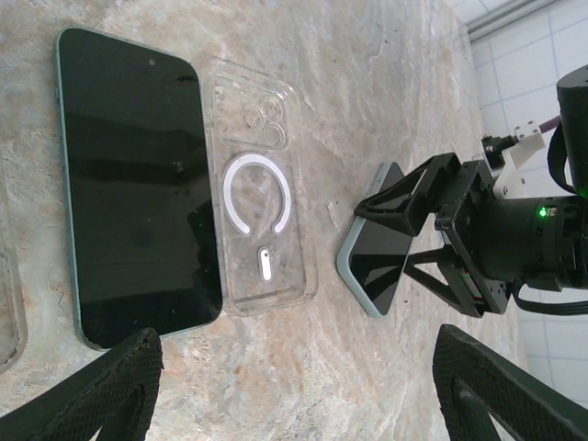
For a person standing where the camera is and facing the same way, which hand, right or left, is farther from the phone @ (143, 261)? right
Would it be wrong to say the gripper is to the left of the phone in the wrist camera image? yes
